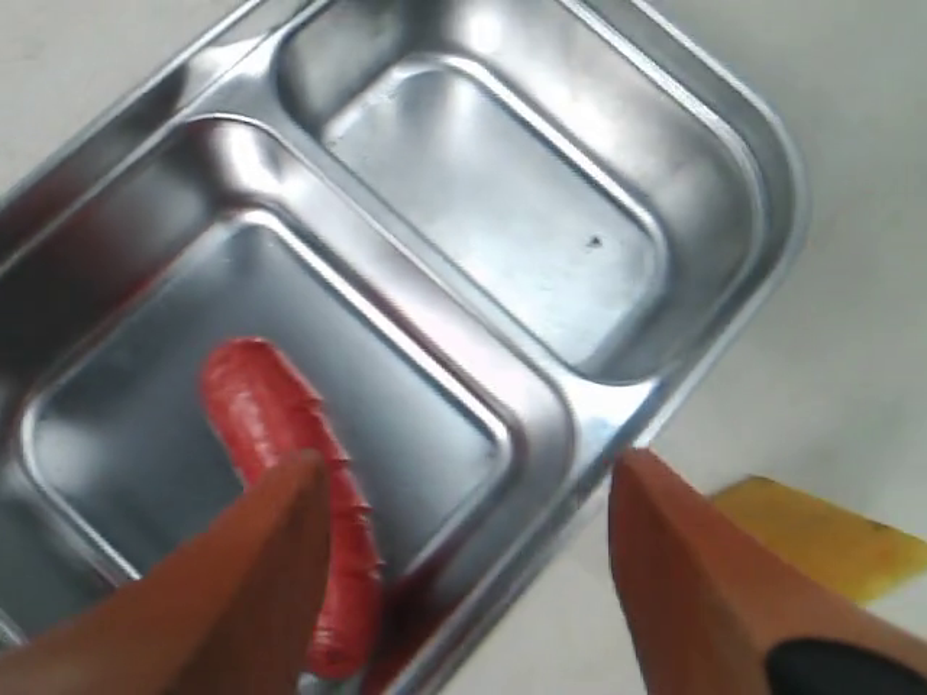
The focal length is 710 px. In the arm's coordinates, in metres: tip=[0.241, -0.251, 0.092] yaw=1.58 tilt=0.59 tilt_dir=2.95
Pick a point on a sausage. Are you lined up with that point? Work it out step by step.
Sausage: pixel (252, 404)
Spot straight below the gripper: (424, 491)
Gap right in the image ≈ -0.049 m
Gap up in the image ≈ 0.024 m
Image right, in the arm's axes = (cos(yaw), sin(yaw)) = (cos(1.58), sin(1.58)) = (-0.009, 1.000)
Image up, in the arm's axes = (-sin(yaw), cos(yaw)) = (-1.000, -0.009)
Move = gap right × image right + gap up × image up = -0.049 × (-0.009, 1.000) + 0.024 × (-1.000, -0.009) = (-0.024, -0.049) m
Target = tip + move = (0.241, -0.251) + (-0.024, -0.049) = (0.217, -0.300) m
Length of the move = √((-0.024)² + (-0.049)²) = 0.055 m
Lined up (within 0.02 m)? 0.055 ≥ 0.02, so no
